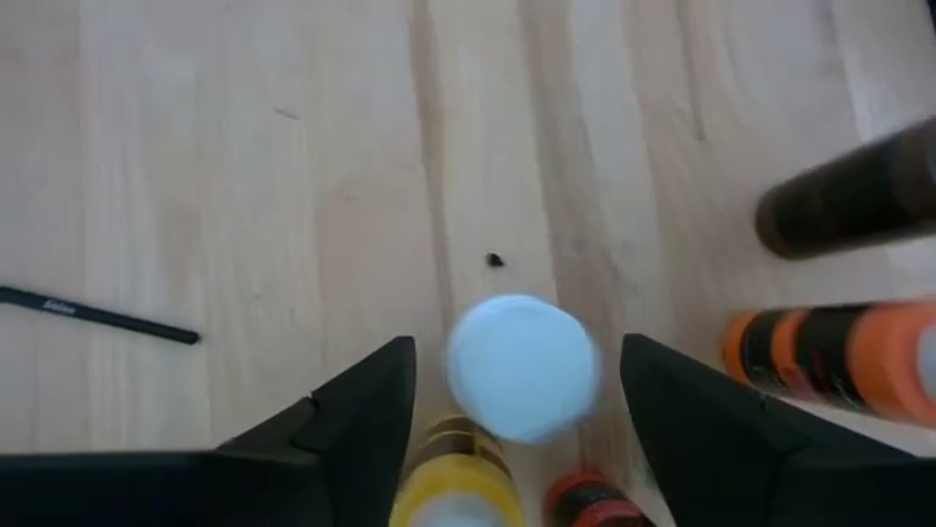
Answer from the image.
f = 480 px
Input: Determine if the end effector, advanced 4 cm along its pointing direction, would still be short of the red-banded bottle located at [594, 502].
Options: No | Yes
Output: No
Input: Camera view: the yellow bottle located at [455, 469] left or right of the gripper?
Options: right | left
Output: left
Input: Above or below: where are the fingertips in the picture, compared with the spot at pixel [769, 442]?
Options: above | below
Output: above
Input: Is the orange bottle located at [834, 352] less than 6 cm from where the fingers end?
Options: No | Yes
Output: No
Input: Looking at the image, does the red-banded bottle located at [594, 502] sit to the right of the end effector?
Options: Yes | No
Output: Yes
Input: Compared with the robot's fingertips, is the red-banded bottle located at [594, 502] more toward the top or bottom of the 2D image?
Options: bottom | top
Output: bottom
